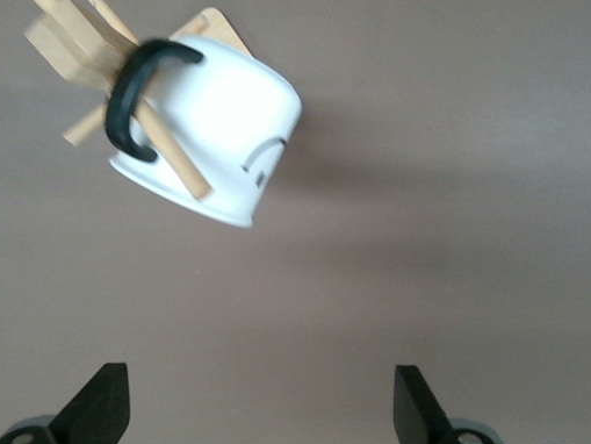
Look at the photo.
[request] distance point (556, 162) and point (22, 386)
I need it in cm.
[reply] That's roughly 73.3 cm.
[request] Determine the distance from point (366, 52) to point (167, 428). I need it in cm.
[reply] My estimate is 53.8 cm.
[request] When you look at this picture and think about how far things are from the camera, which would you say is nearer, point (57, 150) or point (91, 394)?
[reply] I'd say point (91, 394).
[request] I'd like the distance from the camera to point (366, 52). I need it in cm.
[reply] I'd say 52.3 cm.
